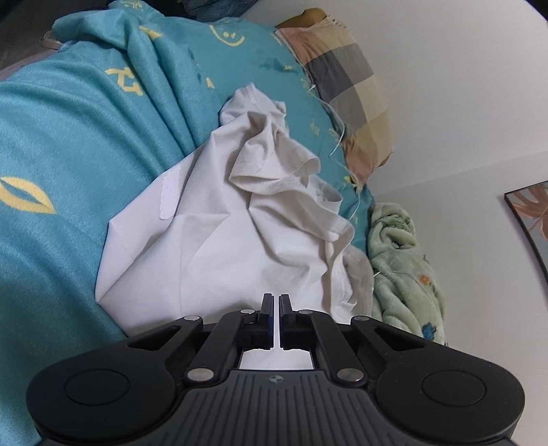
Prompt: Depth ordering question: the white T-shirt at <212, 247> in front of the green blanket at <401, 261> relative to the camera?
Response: Yes

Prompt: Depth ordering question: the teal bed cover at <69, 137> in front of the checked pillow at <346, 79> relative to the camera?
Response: Yes

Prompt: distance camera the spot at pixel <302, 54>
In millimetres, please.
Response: Approximately 749 millimetres

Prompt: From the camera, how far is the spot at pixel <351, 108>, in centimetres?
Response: Approximately 90.7 centimetres

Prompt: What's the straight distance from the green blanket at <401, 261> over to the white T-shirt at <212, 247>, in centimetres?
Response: Approximately 66.6 centimetres

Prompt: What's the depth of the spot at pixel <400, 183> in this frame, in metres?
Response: Approximately 1.377 metres

